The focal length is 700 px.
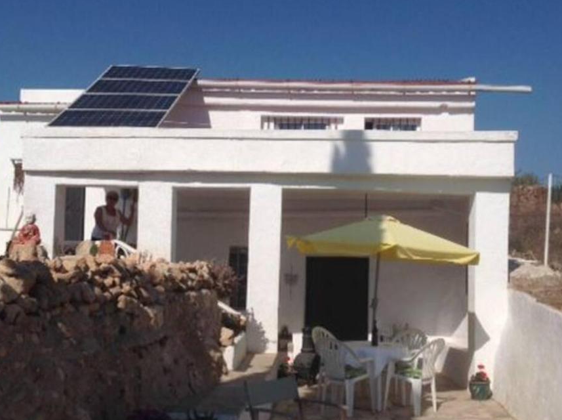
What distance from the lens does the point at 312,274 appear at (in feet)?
44.1

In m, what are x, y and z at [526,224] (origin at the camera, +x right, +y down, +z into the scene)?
(6.73, 0.39, 19.12)

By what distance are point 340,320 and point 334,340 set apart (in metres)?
4.31

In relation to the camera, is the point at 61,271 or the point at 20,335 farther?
the point at 61,271

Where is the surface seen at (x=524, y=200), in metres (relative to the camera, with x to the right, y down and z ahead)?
(7.89, -0.31, 22.64)

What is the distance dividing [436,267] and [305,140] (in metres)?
3.80

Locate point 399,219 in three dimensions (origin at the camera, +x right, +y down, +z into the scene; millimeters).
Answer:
(2289, 184, 13483)

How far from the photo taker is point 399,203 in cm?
1323

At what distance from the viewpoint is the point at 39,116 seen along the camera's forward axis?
50.5ft

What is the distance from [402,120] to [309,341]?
5.14 m

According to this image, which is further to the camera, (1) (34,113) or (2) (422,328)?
(1) (34,113)

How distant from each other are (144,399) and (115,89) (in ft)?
29.4

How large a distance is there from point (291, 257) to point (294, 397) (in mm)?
7706

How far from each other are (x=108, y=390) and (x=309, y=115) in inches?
387

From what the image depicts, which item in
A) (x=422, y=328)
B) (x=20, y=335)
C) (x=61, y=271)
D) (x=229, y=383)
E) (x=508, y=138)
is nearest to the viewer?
(x=20, y=335)

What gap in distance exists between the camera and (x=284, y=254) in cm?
1334

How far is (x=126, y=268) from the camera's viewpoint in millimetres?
6573

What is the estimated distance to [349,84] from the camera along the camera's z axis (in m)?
14.3

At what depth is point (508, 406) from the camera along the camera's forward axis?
9285 millimetres

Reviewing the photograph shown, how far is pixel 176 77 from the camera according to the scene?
1468 cm

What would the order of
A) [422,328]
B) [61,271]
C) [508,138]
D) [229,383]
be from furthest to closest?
[422,328], [508,138], [229,383], [61,271]

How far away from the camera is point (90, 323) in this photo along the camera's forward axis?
5425 mm

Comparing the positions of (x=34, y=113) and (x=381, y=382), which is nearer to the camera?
(x=381, y=382)
